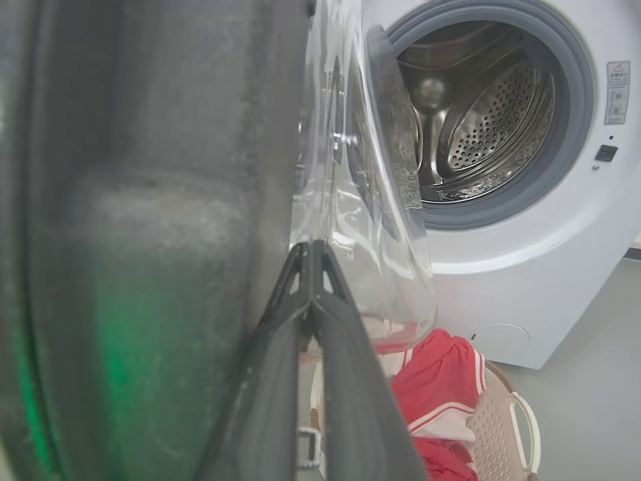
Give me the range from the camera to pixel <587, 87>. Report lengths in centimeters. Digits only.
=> 41.3
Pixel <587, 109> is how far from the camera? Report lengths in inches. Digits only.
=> 16.8
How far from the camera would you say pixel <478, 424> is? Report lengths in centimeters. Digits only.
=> 54.8
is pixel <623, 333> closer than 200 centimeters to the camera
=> Yes
